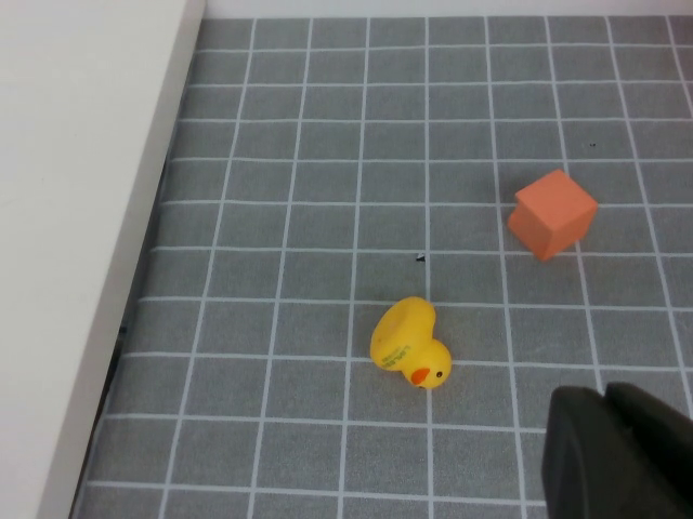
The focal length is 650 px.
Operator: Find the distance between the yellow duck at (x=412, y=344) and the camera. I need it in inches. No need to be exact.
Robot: About 14 inches
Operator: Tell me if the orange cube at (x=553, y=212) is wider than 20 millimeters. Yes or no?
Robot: Yes
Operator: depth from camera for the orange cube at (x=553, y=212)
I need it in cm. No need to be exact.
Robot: About 41 centimeters
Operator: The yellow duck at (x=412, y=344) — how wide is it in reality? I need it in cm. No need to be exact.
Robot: About 5 centimeters
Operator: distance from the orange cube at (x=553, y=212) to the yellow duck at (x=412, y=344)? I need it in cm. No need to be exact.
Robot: About 13 centimeters
